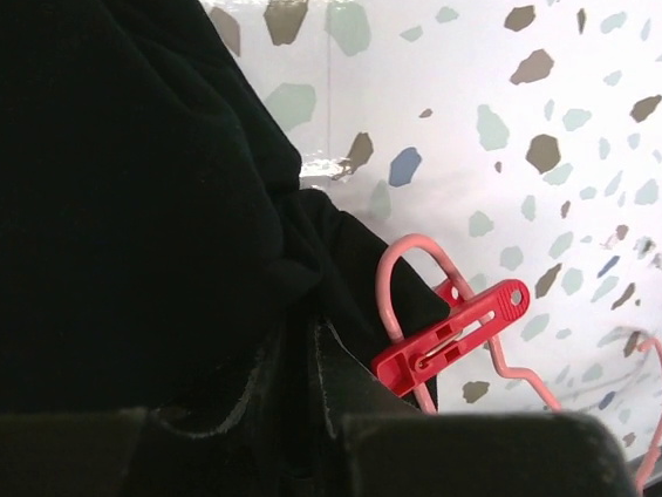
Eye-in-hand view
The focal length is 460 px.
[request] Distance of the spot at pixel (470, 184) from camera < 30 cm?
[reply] yes
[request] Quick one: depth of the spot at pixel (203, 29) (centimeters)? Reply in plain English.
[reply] Seen from the camera, the spot at pixel (203, 29) lies at a depth of 12.2 cm.
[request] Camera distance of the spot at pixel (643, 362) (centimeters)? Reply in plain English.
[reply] The spot at pixel (643, 362) appears at a camera distance of 31.5 cm.
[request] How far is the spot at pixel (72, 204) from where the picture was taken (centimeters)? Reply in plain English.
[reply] Seen from the camera, the spot at pixel (72, 204) lies at a depth of 12.4 cm.
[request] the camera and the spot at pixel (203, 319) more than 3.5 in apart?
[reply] yes
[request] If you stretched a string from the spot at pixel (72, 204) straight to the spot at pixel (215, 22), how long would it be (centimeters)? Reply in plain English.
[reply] The straight-line distance between the spot at pixel (72, 204) and the spot at pixel (215, 22) is 6.4 cm.
